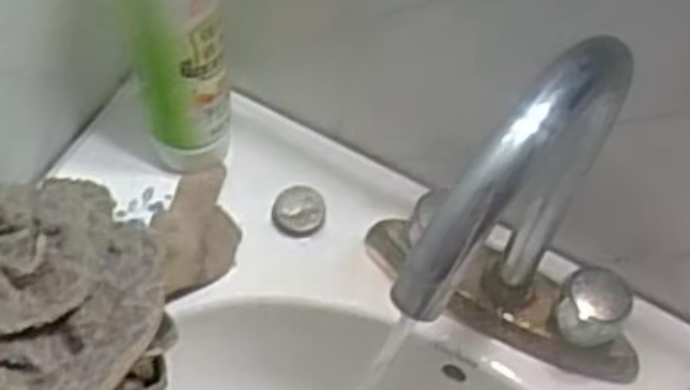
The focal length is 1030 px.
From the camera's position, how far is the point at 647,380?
2.100 ft

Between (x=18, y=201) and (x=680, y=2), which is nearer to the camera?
(x=680, y=2)

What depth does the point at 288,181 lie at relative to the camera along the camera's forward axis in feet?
2.31

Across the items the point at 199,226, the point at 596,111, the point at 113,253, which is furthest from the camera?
the point at 199,226

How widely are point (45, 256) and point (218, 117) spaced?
0.493 ft

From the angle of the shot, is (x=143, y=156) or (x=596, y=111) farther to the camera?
(x=143, y=156)

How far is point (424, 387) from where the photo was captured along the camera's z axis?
2.300ft

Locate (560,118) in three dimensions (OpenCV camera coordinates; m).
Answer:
(0.086, -0.030, 0.413)

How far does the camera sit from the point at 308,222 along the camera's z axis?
677mm

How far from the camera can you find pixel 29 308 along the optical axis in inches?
21.96

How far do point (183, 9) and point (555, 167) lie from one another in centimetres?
22.6

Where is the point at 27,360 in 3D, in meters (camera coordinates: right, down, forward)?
(-0.172, 0.089, 0.556)

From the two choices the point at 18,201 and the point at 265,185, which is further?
the point at 265,185

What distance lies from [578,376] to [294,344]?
18.5cm

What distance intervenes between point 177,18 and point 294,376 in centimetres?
25.6

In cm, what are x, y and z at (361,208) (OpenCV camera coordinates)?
(1.1, 0.9, 69.6)

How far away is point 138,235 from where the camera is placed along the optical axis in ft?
2.01

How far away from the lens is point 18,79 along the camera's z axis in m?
0.62

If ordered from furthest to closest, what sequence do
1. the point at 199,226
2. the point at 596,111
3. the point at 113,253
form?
the point at 199,226
the point at 113,253
the point at 596,111

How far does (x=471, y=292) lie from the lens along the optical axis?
2.103ft

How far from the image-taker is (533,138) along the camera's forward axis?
0.40 m

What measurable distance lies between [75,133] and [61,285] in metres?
0.16

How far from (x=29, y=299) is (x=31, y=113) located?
0.466ft
